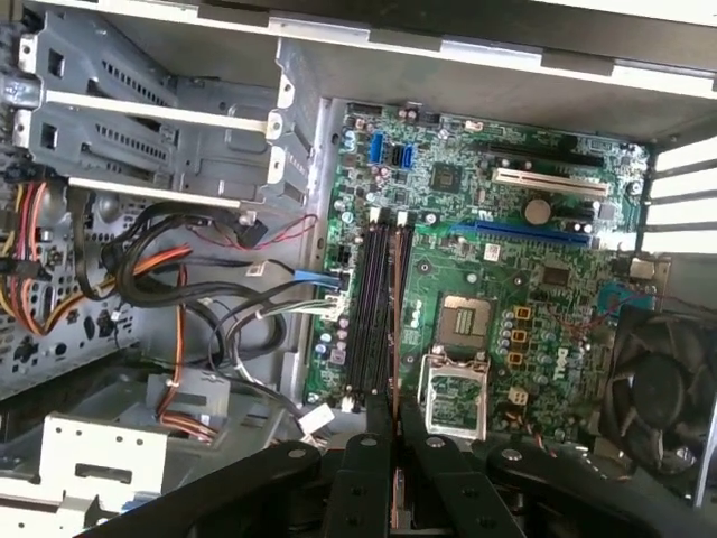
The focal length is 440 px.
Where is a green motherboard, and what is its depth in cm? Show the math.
Location: (521, 215)
Edges: (454, 426), (501, 123)
Apparent span = √((501 − 454)² + (426 − 123)²) = 307 px
Real span ≈ 24.1 cm
Depth = focal length × real span ÷ apparent span = 440 × 24.1 ÷ 307 = 34.5 cm
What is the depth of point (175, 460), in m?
0.25
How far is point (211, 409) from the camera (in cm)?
31.6
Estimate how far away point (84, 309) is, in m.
0.29
